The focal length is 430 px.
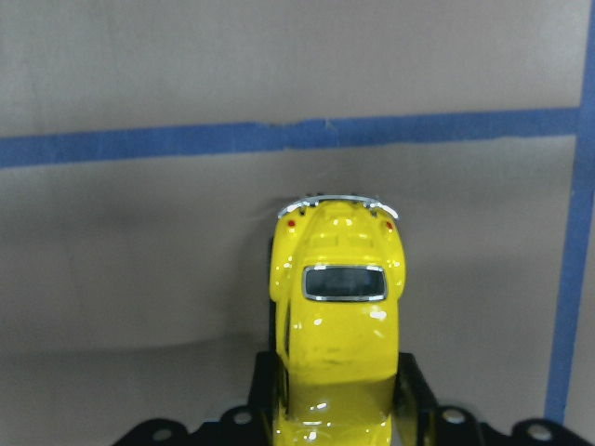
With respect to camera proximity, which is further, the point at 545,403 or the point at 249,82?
the point at 545,403

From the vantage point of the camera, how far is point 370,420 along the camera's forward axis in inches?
4.37

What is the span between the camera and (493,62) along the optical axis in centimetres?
15.6

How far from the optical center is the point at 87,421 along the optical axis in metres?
0.186

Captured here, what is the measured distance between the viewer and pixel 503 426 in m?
0.202

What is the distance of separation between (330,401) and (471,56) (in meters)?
0.128

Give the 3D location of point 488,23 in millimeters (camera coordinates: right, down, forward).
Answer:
(67, -71, 152)

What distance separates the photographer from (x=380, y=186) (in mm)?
166

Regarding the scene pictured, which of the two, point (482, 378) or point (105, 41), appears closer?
point (105, 41)

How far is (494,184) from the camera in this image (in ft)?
0.556

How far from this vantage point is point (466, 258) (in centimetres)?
17.7

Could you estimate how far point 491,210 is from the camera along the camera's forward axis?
17.2cm

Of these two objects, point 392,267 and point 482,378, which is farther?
point 482,378

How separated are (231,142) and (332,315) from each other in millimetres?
72

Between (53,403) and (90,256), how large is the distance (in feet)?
0.231

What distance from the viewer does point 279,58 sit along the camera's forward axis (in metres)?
0.151

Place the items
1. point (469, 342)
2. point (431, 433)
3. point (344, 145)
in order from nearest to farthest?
point (431, 433)
point (344, 145)
point (469, 342)

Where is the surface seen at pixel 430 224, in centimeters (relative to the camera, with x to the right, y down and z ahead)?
(5.2, 0.0, 17.2)

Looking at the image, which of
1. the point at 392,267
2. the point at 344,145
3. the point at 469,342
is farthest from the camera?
the point at 469,342

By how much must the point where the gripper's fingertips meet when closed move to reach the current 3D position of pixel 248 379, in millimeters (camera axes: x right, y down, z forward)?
(-35, 9, 26)

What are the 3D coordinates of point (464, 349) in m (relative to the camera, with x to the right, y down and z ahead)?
(0.072, 0.055, 0.189)

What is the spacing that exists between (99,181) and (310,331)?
0.094 m

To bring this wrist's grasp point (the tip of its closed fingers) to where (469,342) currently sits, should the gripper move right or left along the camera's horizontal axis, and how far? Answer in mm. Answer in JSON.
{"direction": "right", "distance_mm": 62}

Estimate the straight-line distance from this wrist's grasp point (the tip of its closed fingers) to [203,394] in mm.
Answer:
62

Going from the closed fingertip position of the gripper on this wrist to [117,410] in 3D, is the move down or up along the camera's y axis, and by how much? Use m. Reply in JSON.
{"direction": "down", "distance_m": 0.023}

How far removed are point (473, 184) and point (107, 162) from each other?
0.139 metres

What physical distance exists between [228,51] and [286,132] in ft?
0.112
